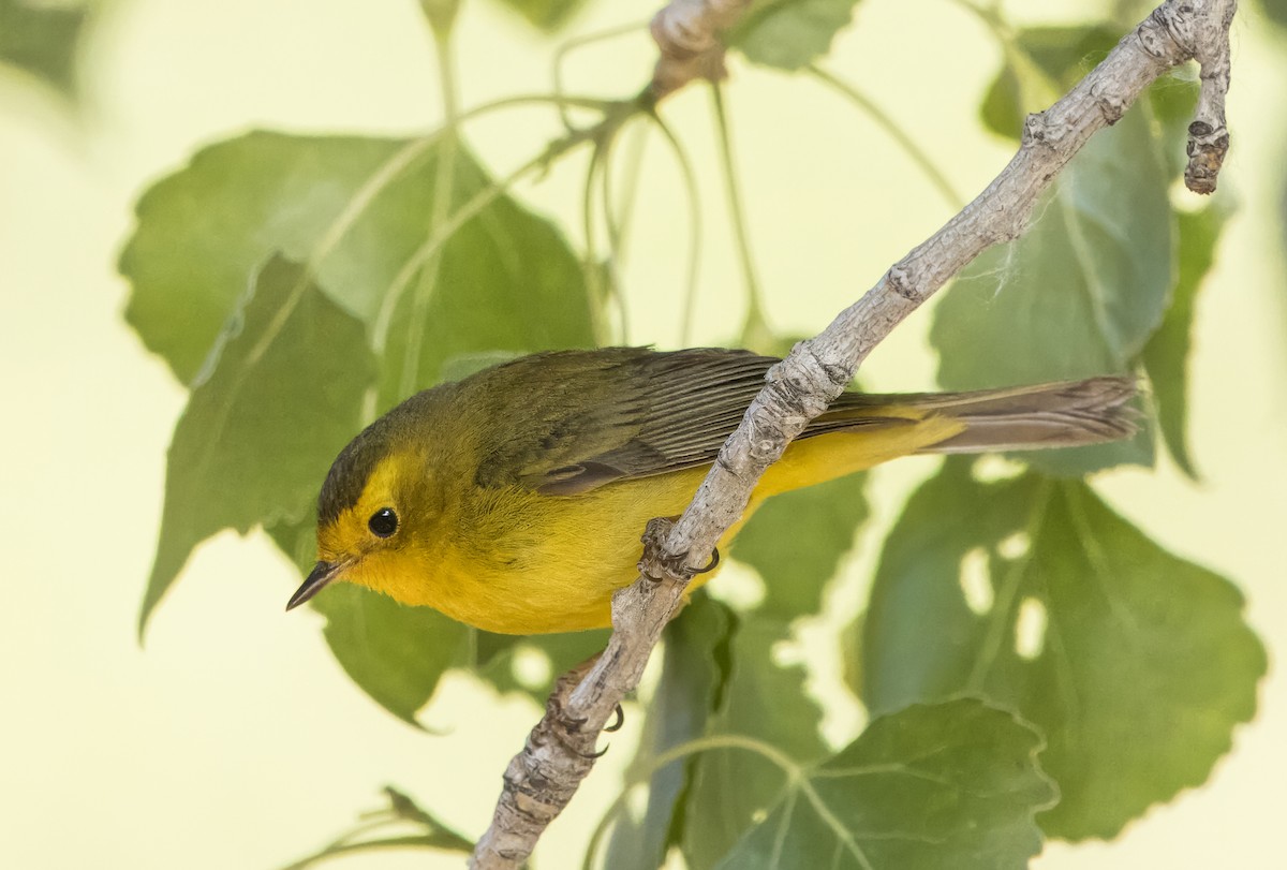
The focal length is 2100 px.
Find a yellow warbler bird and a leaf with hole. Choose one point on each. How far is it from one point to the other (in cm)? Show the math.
Yellow warbler bird: pixel (616, 463), depth ≈ 27.2 cm
Leaf with hole: pixel (1061, 638), depth ≈ 29.2 cm
Difference in the image plane ≈ 6.6 cm
Depth difference = 29.2 − 27.2 = 2.0 cm
Distance = √(difference in the image plane² + depth difference²) = √(6.6² + 2.0²) = 6.9 cm
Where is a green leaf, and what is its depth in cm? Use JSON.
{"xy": [348, 251], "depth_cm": 29.3}
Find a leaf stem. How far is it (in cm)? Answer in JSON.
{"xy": [739, 225], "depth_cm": 28.5}
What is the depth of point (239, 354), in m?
0.262
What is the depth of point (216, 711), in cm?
38.1
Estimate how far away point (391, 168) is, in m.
0.291
